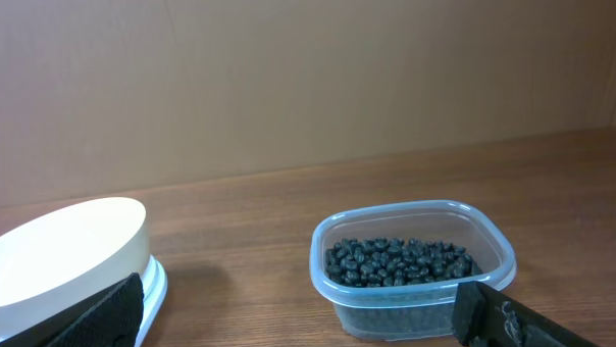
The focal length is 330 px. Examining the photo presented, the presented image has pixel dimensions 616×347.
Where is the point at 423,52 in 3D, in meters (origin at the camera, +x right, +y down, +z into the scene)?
(0.191, -0.199, 0.547)

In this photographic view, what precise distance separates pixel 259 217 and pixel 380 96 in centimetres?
29.6

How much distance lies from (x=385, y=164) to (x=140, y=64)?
459 mm

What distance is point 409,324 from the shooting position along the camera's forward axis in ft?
0.854

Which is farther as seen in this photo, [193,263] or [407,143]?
[407,143]

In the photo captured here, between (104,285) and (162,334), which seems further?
(162,334)

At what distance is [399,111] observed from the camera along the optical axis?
59.1 cm

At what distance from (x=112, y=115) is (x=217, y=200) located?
0.849 ft

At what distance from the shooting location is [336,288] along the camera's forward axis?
0.246 metres

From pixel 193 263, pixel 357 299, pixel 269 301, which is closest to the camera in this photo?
pixel 357 299

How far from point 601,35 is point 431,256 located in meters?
0.514

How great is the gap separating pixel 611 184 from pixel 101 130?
2.666 ft

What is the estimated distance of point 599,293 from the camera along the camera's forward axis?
0.953 feet

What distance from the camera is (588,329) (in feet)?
0.864

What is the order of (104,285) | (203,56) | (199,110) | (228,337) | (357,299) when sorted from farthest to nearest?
(199,110) > (203,56) > (228,337) > (104,285) > (357,299)

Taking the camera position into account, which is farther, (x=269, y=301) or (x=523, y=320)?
(x=269, y=301)

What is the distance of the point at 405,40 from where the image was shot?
538mm

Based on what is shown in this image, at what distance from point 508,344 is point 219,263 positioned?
0.375 metres

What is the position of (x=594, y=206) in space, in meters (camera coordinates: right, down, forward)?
(0.344, 0.040, 0.397)

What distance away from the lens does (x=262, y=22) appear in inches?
20.89

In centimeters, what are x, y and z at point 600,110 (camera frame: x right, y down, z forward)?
(51.4, -11.0, 58.3)

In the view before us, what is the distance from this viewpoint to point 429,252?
1.022ft

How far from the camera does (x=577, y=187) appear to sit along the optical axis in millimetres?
439
